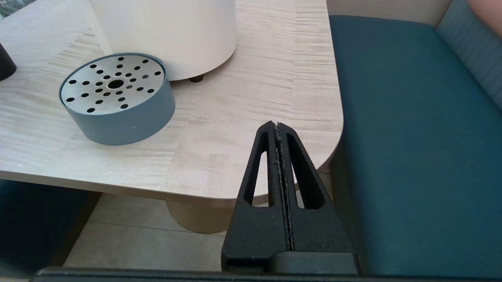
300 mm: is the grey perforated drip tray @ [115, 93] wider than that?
No
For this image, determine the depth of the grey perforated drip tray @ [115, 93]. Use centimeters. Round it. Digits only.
29
